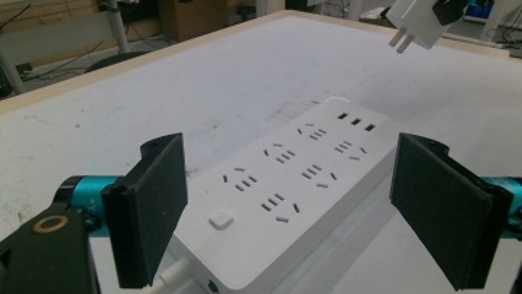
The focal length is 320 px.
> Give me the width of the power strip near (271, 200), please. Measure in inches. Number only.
3.6
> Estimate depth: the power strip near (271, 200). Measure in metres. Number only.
0.208
